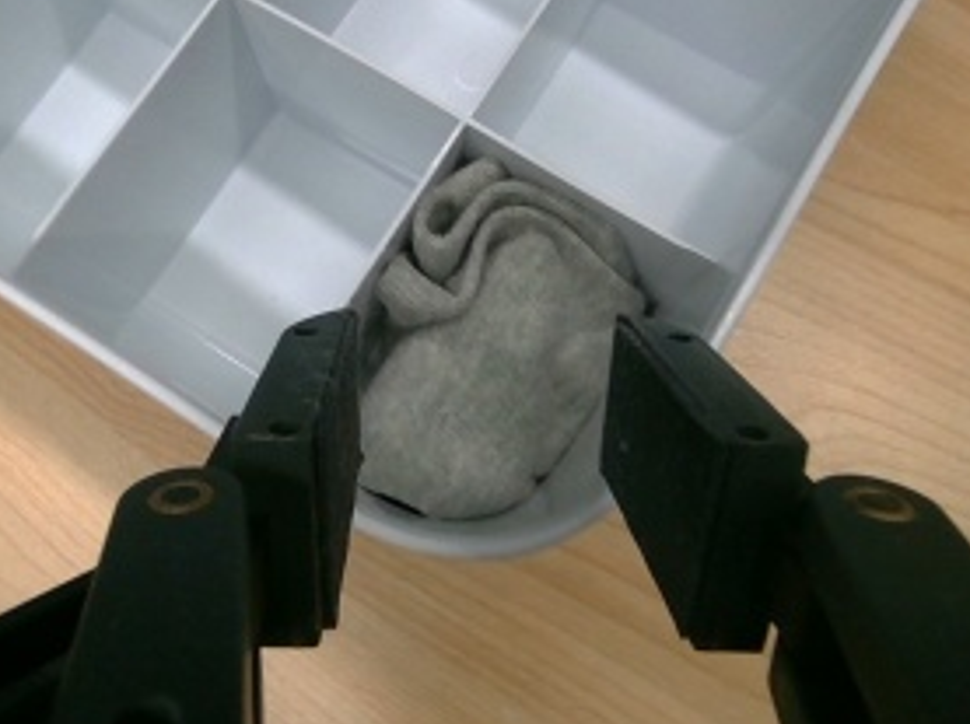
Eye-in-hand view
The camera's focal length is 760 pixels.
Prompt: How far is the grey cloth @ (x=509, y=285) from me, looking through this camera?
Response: 16.7 centimeters

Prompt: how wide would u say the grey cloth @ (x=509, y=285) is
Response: 5.6 centimeters

